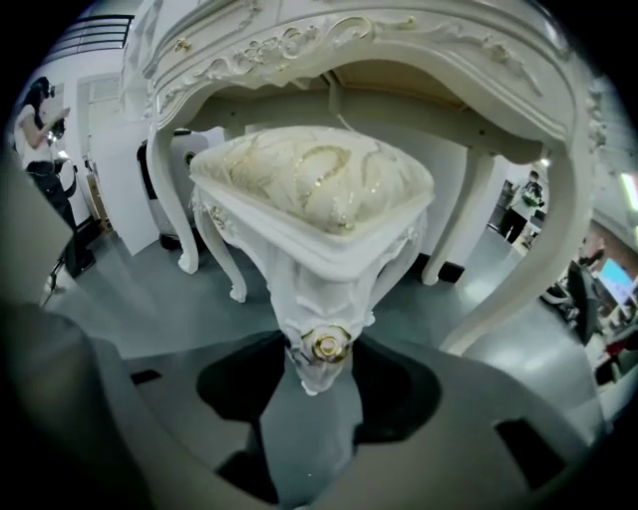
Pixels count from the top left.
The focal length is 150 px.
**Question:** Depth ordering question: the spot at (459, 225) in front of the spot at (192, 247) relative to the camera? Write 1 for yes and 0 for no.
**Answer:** 1

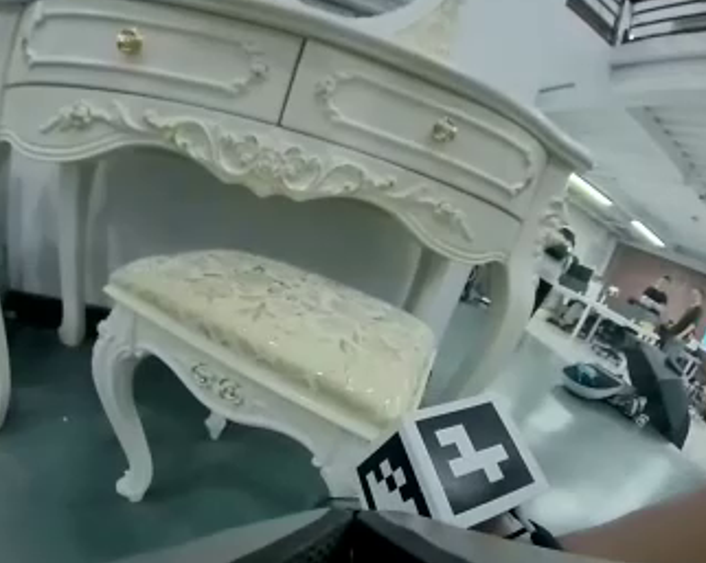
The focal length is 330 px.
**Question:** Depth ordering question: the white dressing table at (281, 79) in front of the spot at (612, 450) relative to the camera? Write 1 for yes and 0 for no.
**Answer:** 1

